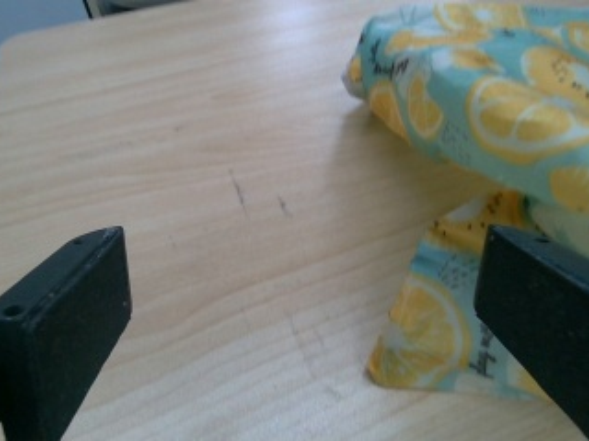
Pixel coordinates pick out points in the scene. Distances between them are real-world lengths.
<question>How far is the point at <170, 236> located from the point at <282, 241>?</question>
<answer>approx. 3.4 in</answer>
<question>From the viewpoint of this shot, is the point at <229, 291> under 5.3 in away? True or false?</question>
<answer>false</answer>
<question>Who's farther from the camera here, the point at <415, 307> or the point at <282, 241>?</question>
<answer>the point at <282, 241></answer>
<question>Quick one: depth of the point at <170, 236>?</question>
<answer>approx. 10.5 in</answer>
<question>need distance the point at <415, 307> to the point at <229, 291></question>
<answer>approx. 3.9 in</answer>
